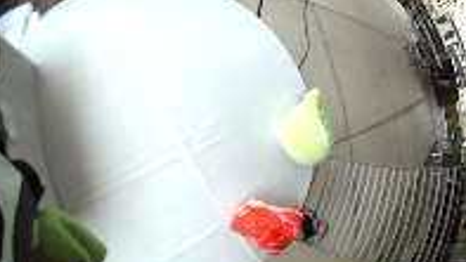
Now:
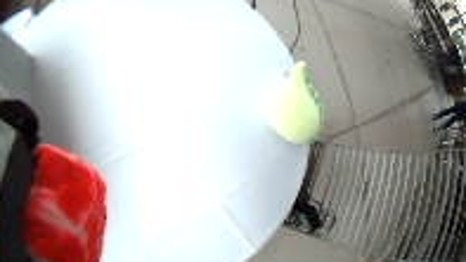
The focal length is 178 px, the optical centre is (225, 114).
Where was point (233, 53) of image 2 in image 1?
[246, 73]
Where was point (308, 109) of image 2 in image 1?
[318, 135]
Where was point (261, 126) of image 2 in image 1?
[270, 145]
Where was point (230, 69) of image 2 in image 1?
[243, 90]
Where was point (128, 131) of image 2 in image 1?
[142, 151]
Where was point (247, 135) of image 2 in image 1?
[257, 157]
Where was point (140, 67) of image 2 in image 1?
[154, 84]
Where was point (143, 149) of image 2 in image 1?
[156, 170]
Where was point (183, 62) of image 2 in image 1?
[197, 81]
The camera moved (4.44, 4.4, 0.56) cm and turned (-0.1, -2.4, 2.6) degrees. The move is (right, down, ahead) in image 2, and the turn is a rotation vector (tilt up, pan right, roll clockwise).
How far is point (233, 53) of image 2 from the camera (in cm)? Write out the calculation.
Match in image 1: (246, 73)
Lens distortion: small
Corrected for the turn = (246, 73) rotated by (0.1, 2.4, -2.6) degrees = (252, 71)
Parallax in x = 252 - 233 = 19 px
Pixels from centre = 252 - 225 = 27 px
Depth = (focal length * move right - pixels from centre * move ahead) / parallax = (178 * 4.44 - 27 * 0.56) / 19 = (790.32 - 15.12) / 19 = 775.2 / 19 = 40.8 cm
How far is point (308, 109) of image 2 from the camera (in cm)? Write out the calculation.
Match in image 1: (318, 135)
Lens distortion: too large to triangulate
Depth ~ 34.2 cm
